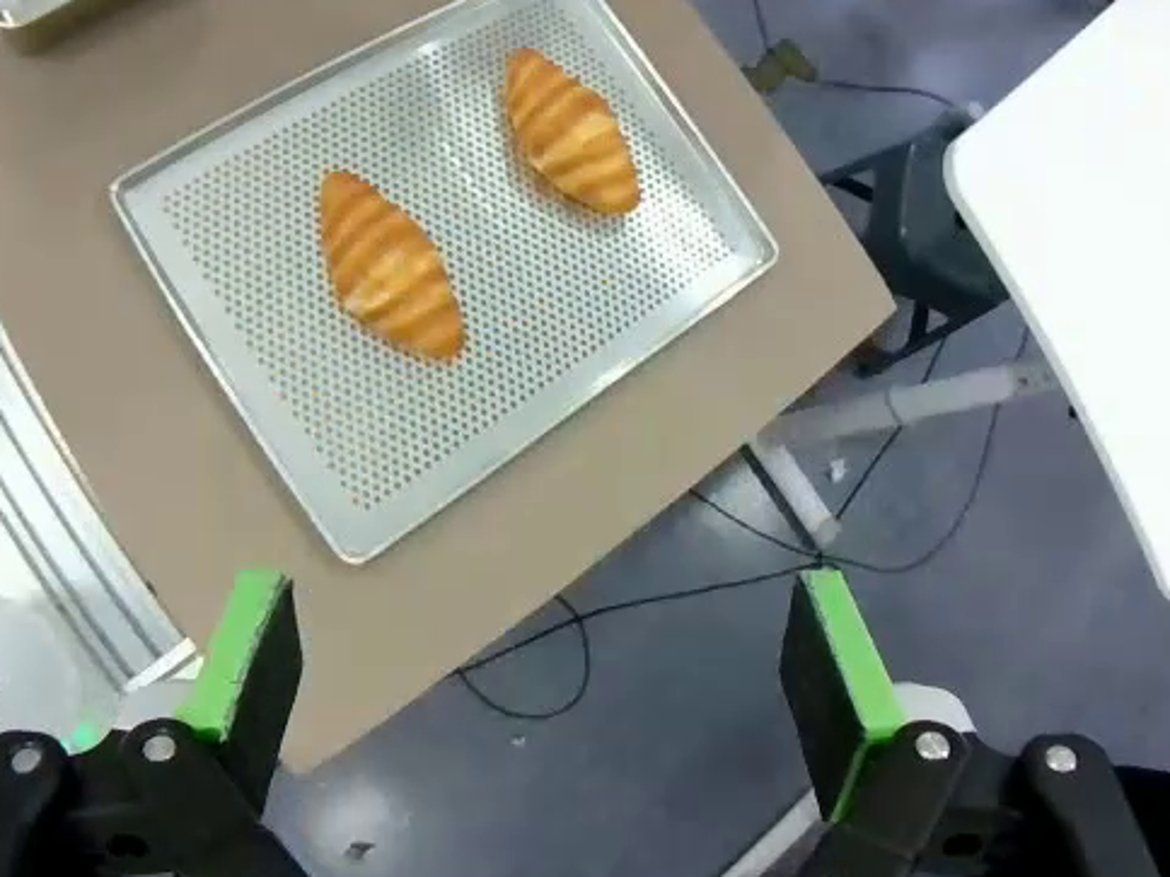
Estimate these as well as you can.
[request] Measure longest side of the bread seen at (385, 264).
[reply] 12.9cm
[request] Is the width of the bread seen at (385, 264) above 18cm? Return a boolean.
[reply] False
[request] The bread seen at (385, 264) to the perforated baking tray seen at (375, 433), how far?
[reply] 11.3cm
[request] What's the depth of the bread seen at (385, 264) in this frame?
[reply] 54.9cm
